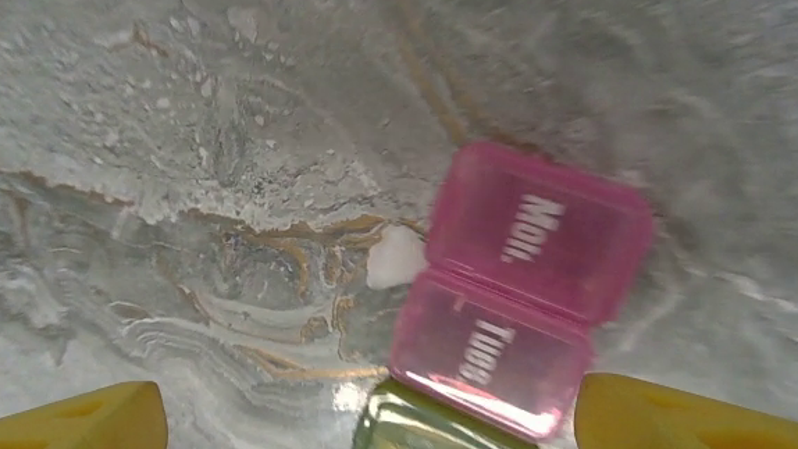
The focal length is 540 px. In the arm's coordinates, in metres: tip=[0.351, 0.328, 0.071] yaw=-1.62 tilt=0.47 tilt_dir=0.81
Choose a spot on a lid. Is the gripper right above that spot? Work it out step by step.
Lid: at (549, 234)
Spot straight below the gripper: (417, 341)
Error right in the picture ~ 0.028 m
Error up in the picture ~ 0.025 m
Picture right, in the arm's axes = (cos(yaw), sin(yaw)) = (cos(-1.62), sin(-1.62)) = (-0.049, -0.999)
Picture up, in the arm's axes = (-sin(yaw), cos(yaw)) = (0.999, -0.049)
Move = error right * picture right + error up * picture up = 0.028 * (-0.049, -0.999) + 0.025 * (0.999, -0.049) = (0.024, -0.029) m
New position = tip + move = (0.351, 0.328) + (0.024, -0.029) = (0.375, 0.299) m
Length of the move = sqrt(0.024**2 + (-0.029)**2) = 0.038 m
Lined up (within 0.02 m)? 0.038 >= 0.02, so no
